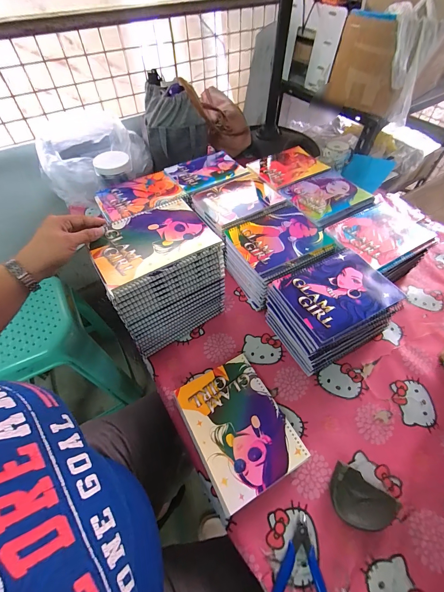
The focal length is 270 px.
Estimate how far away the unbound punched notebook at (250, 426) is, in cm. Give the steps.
Edges: (194, 378), (267, 489)
Actual span ~ 22.9 cm
Span in the image = sqrt((267 - 194)**2 + (489 - 378)**2) = 133 px
Depth = focal length * actual span / span in the image = 270 * 22.9 / 133 = 46.5 cm
